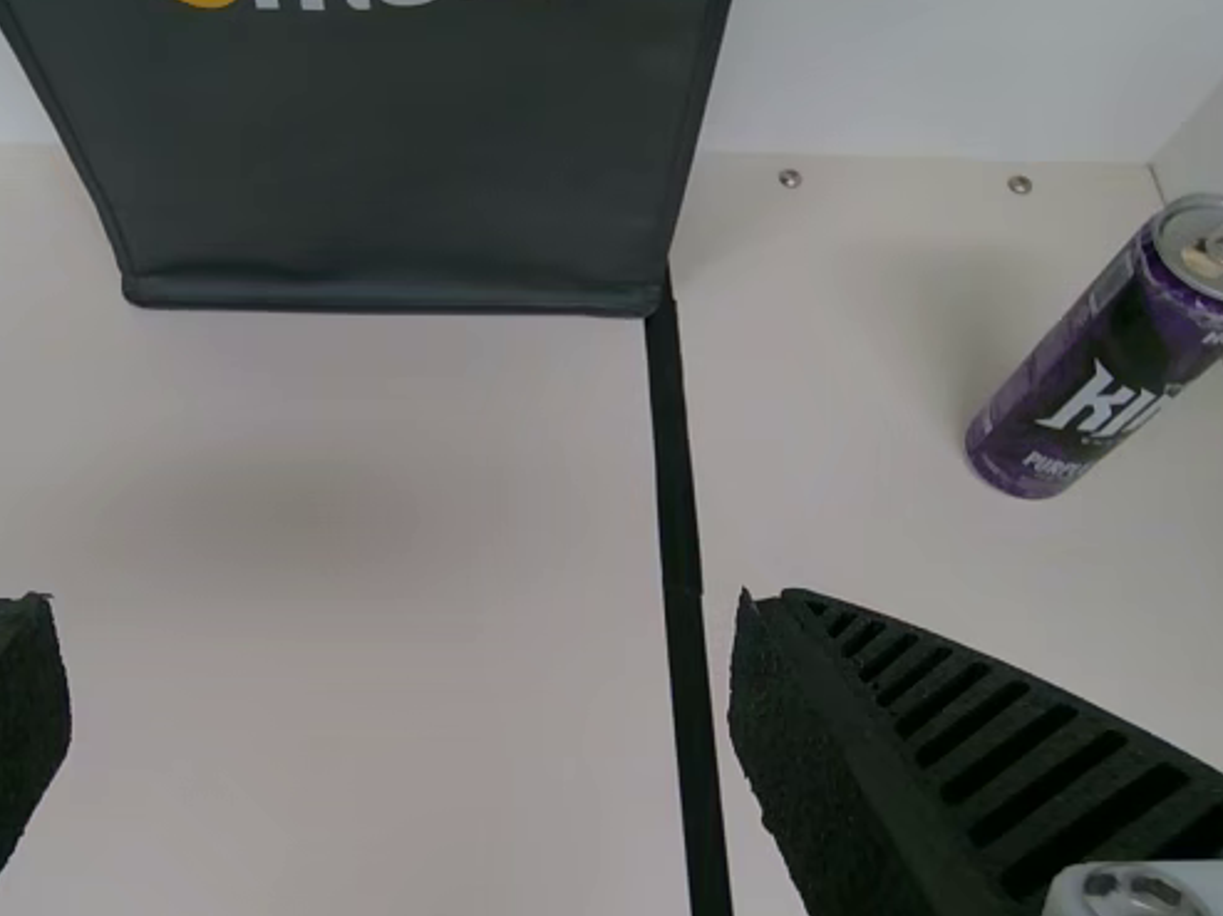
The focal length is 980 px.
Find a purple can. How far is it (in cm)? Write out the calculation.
Pixel: (1125, 348)
Endpoints: (1079, 297), (1169, 399)
Span in pixels = √((1169 − 1079)² + (399 − 297)²) = 136 px
Physical span ≈ 5.6 cm
Distance from the camera = focal length × physical span ÷ span in pixels = 980 × 5.6 ÷ 136 = 40.4 cm
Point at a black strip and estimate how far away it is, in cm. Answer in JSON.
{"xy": [685, 611], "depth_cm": 46.5}
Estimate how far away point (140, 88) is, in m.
0.414
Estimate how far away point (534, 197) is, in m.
0.471
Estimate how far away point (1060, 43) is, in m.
0.528
